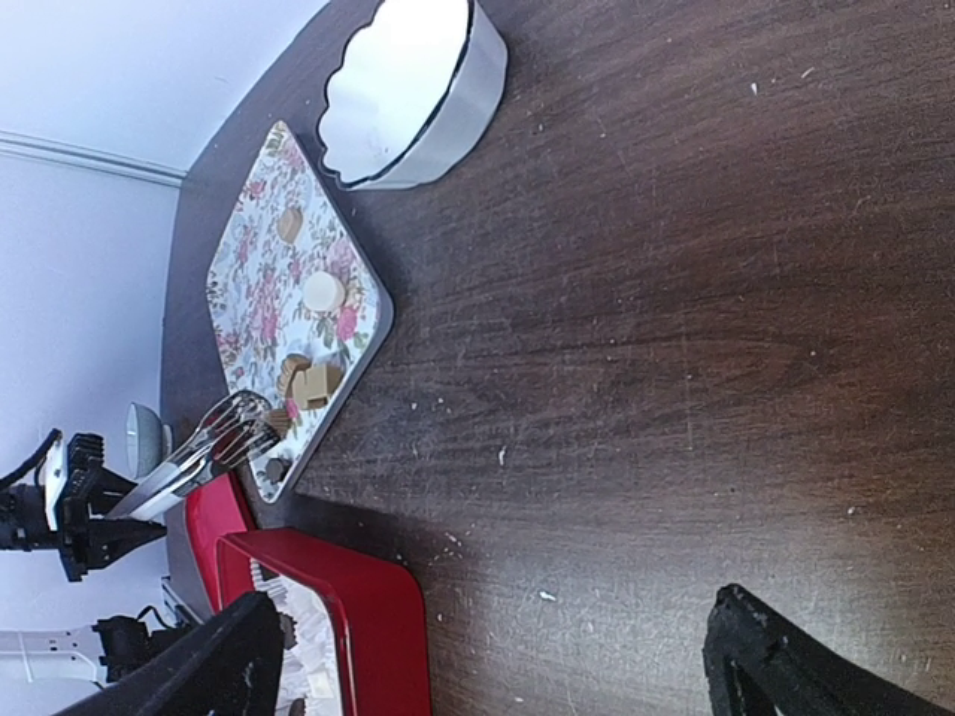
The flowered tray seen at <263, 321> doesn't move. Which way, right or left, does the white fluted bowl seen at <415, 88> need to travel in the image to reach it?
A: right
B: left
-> B
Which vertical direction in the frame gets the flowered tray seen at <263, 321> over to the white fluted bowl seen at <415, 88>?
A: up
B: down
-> A
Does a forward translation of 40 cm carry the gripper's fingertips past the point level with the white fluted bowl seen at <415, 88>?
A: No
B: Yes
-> B
